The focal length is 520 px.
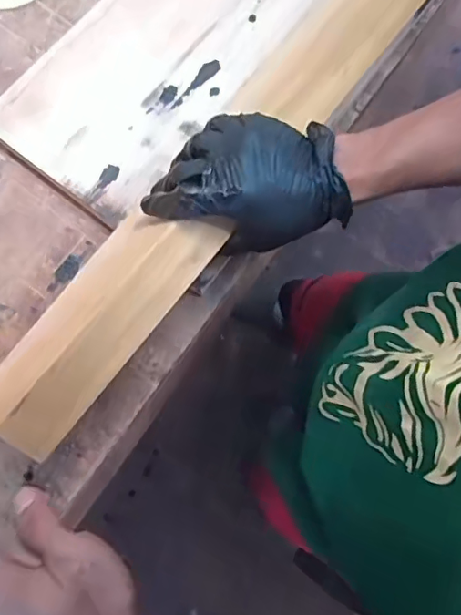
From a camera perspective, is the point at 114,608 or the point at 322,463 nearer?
the point at 114,608

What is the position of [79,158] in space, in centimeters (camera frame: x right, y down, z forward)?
(-15.4, -15.3, 50.9)

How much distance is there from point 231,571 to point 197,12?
45.69 inches

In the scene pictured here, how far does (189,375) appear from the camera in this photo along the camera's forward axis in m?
1.333

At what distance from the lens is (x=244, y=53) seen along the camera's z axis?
547 millimetres

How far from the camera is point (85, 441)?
0.477 meters

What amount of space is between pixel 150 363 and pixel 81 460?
0.104m

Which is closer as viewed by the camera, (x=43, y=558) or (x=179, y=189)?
(x=43, y=558)

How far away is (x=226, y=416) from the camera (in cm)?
135.0

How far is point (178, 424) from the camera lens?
1.305 m

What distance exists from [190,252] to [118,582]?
0.222 meters

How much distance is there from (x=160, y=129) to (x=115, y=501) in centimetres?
95.3

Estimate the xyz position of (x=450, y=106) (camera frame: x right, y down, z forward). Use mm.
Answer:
(158, -147, 374)

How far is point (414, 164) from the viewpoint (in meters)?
0.388

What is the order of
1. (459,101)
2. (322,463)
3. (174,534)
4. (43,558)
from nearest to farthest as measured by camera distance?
(43,558), (459,101), (322,463), (174,534)

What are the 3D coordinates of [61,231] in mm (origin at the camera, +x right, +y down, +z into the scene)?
(-170, -77, 508)

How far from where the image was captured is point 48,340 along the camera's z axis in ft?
1.303

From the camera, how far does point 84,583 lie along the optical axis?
31.3 centimetres

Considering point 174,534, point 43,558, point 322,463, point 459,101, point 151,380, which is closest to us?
point 43,558

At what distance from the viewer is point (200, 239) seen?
0.406 meters

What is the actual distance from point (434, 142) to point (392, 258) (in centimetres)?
106.8

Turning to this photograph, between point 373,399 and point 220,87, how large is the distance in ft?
1.148

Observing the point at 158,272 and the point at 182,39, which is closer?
the point at 158,272
